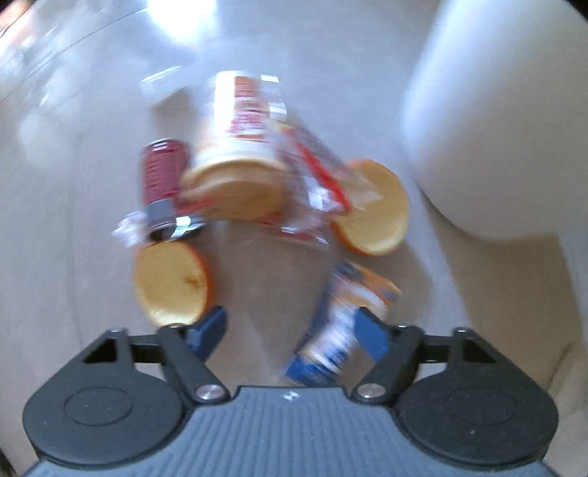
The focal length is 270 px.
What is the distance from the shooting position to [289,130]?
22.5 centimetres

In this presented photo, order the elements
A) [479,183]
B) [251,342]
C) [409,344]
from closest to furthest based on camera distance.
[409,344] → [479,183] → [251,342]

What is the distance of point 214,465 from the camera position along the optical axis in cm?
3.7

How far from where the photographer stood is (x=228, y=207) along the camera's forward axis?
0.675 ft

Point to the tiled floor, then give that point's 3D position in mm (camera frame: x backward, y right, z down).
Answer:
(73,220), at (-261, -280, -36)

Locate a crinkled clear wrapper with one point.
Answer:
(316, 173)

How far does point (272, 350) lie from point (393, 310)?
127 millimetres

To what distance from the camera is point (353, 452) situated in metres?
0.04

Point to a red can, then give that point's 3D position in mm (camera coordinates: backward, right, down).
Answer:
[163,176], at (-220, -117, -65)

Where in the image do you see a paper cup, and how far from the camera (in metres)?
[238,147], 0.185 metres

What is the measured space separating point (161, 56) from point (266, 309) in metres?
0.38

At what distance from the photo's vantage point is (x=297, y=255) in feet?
0.88

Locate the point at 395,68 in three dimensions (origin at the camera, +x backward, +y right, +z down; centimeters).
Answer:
(-28.8, 13.8, -24.5)

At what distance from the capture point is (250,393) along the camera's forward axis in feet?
0.20

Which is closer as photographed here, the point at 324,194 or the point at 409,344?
the point at 409,344

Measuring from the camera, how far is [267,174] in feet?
0.63

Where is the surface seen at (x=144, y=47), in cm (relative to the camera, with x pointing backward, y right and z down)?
(-29.1, -23.5, -32.0)

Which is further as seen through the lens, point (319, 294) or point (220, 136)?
point (319, 294)

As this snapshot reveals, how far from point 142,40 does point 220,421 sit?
0.51 meters

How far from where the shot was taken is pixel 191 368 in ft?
0.23

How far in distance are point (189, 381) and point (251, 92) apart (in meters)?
0.24
